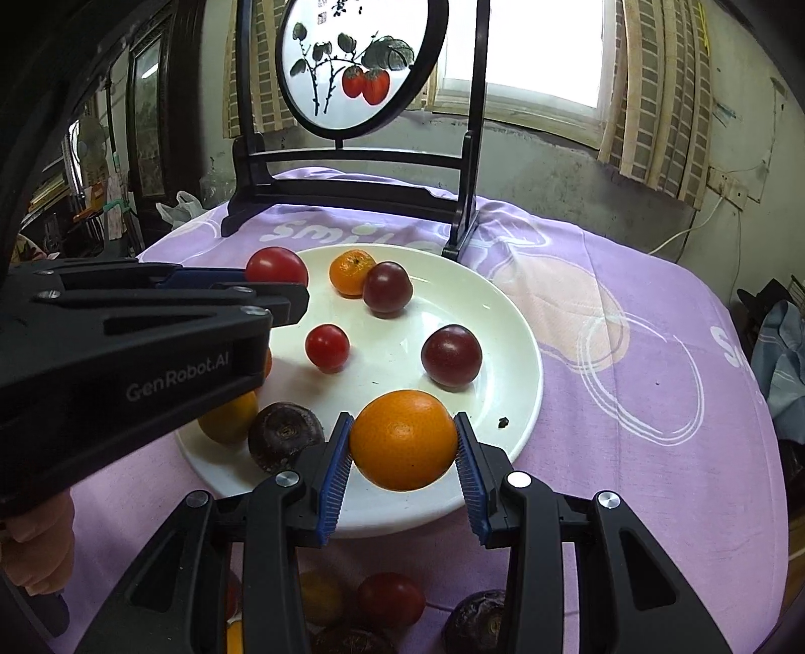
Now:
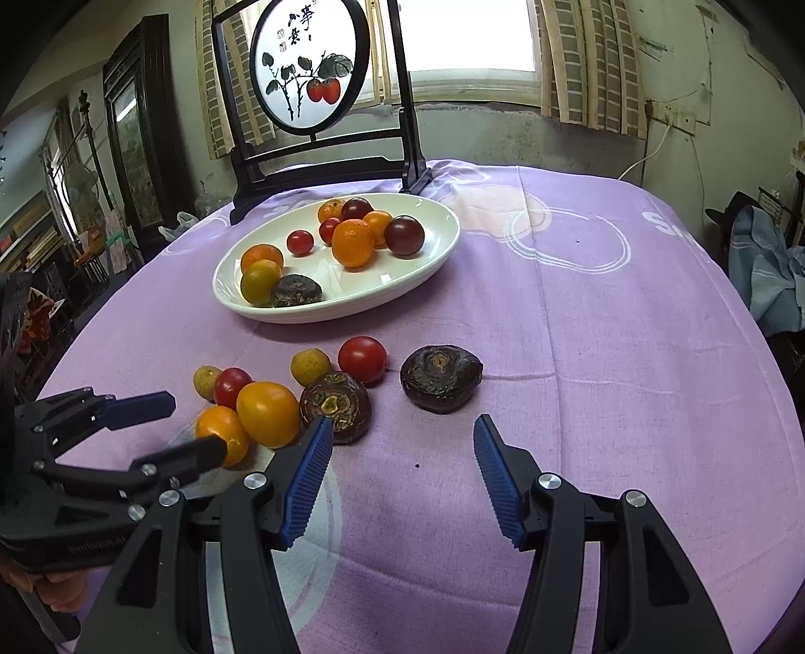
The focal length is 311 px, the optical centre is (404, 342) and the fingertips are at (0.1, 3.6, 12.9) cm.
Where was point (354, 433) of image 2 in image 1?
out of view
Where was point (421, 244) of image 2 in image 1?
[476, 373]
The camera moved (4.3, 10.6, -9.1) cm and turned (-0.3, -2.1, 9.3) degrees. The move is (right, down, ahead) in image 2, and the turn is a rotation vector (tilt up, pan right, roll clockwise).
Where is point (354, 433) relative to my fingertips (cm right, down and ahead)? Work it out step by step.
In image 1: out of view, so can't triangulate
Estimated depth: about 16.1 cm
Right of the camera: about -2.7 cm
Down from the camera: about 4.9 cm
Offset = (right, down, depth) - fingertips = (-2.7, 4.9, 16.1) - (0.1, 3.6, 12.9) = (-2.8, 1.3, 3.2) cm
Between the fingers? no
